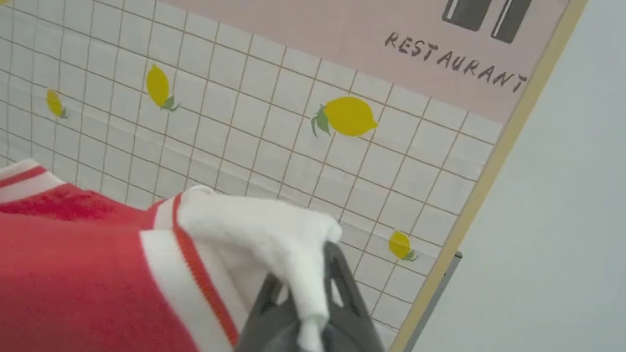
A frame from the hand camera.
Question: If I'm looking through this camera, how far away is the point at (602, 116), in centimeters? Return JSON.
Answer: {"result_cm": 64}

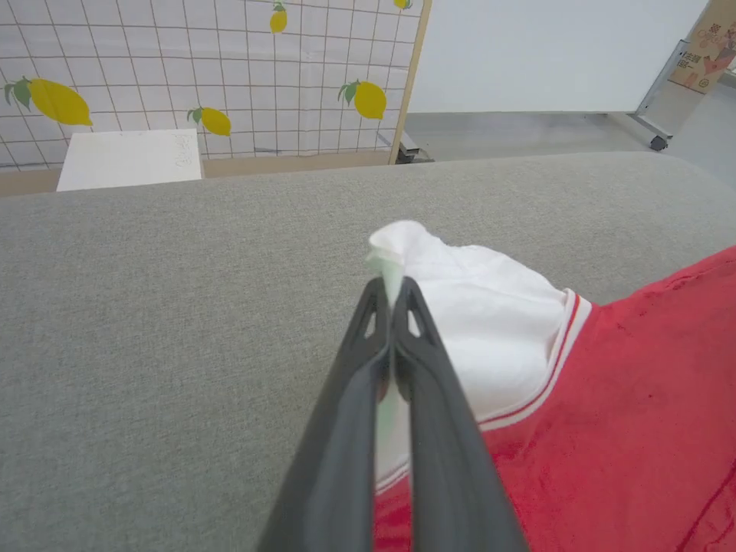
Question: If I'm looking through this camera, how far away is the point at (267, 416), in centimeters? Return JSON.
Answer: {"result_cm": 21}

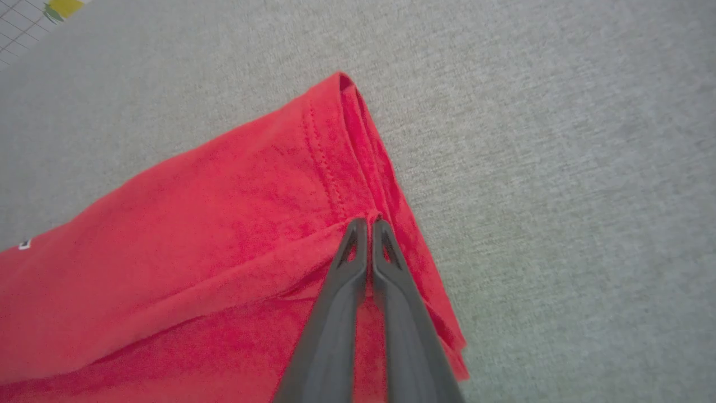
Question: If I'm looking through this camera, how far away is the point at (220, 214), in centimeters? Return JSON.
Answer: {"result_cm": 13}

